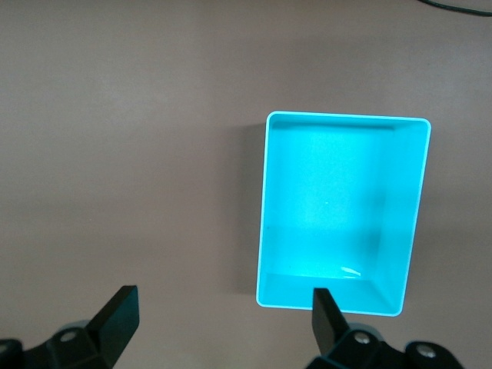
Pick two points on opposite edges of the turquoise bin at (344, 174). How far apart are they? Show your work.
Physical size ~ 25.8 cm
Edge pixels: (262, 208), (416, 217)
Size in pixels = sqrt((416 - 262)**2 + (217 - 208)**2) = 154 px
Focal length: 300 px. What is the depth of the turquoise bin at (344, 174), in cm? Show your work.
Depth = focal length * physical size / size in pixels = 300 * 25.8 / 154 = 50.3 cm
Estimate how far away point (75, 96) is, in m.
0.551
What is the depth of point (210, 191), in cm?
56.7
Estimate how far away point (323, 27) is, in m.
0.504
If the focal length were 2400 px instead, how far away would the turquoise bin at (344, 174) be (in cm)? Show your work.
Depth = focal length * physical size / size in pixels = 2400 * 25.8 / 154 = 402.1 cm
